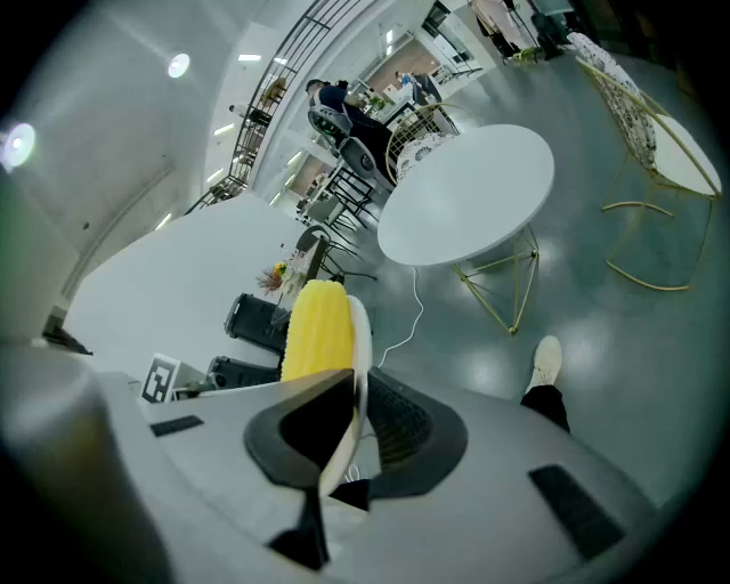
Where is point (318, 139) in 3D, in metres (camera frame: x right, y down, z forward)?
(-1.157, -3.849, 3.583)

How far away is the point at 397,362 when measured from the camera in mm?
1028

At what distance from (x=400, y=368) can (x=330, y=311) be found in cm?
101.4

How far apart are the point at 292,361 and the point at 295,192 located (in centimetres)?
592.9

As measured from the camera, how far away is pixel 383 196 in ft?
8.21

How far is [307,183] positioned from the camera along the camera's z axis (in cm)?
452.6

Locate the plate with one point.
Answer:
[361, 342]

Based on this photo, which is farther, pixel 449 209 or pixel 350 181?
pixel 350 181

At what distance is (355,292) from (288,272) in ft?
2.49

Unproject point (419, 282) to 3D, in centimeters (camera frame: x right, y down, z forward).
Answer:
(39.3, -4.4, 119.2)

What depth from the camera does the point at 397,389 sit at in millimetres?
81

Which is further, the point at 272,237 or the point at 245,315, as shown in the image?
the point at 272,237

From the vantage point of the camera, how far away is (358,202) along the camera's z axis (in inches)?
113.73

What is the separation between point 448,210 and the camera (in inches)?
13.44

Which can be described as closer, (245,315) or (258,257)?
(245,315)

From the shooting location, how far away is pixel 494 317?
27.66 inches

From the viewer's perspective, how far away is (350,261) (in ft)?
7.57

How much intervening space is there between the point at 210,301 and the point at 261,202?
246.8cm
